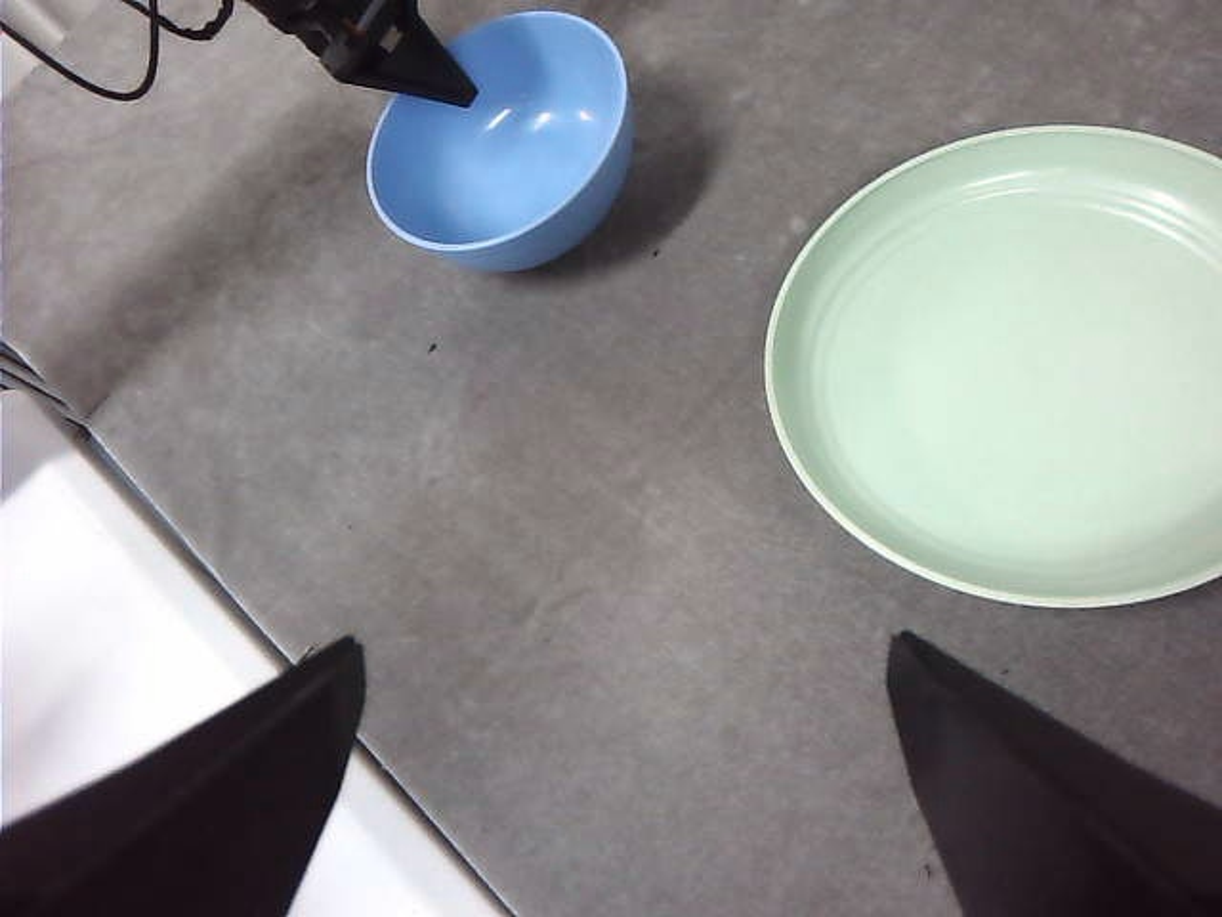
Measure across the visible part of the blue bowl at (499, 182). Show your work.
True span ≈ 13.2 cm
Opposite edges: (410, 241), (616, 48)
Span in the image = sqrt((616 - 410)^2 + (241 - 48)^2) = 282 px
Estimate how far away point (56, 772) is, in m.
0.40
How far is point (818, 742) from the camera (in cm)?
30.9
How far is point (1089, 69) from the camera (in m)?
0.39
